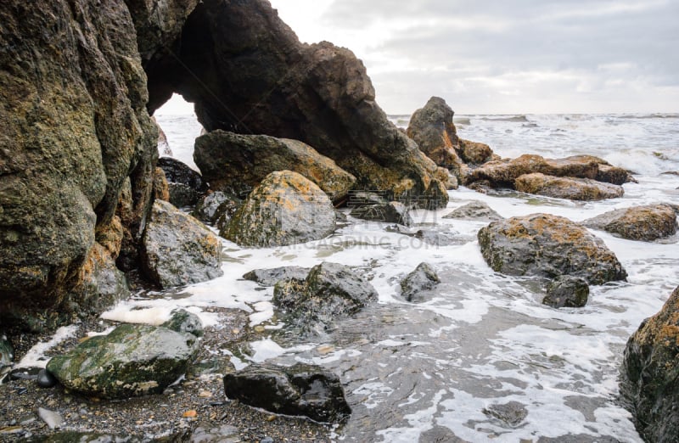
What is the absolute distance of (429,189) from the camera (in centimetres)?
1020

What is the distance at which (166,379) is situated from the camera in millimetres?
2840

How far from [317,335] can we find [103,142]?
2.42 meters

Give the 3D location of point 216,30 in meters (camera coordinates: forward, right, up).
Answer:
(9.03, -2.56, 3.98)

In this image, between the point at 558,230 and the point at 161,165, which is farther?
the point at 161,165

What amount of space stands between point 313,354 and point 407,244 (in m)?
3.69

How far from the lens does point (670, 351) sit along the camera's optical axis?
2.58 m

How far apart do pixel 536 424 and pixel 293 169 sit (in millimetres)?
6867

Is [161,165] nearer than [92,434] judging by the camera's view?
No

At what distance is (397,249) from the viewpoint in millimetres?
6609

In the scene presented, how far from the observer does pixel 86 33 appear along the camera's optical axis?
3400 millimetres

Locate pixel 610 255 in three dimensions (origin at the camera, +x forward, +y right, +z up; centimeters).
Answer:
(524, 329, -41)

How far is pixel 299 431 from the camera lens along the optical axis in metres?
2.52

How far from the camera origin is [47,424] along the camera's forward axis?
7.89ft

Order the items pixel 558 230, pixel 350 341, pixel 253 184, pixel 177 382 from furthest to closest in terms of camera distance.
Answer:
1. pixel 253 184
2. pixel 558 230
3. pixel 350 341
4. pixel 177 382

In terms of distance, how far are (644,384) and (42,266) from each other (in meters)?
3.93

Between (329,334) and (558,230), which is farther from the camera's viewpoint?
(558,230)

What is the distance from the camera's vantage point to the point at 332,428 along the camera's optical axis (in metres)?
2.58

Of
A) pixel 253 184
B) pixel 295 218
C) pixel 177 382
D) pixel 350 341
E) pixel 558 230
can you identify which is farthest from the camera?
pixel 253 184

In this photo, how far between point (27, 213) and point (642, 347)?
161 inches

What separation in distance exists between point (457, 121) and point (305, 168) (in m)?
33.7

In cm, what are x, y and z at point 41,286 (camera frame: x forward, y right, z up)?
(293, -202, -44)

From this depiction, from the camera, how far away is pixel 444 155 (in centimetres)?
1550
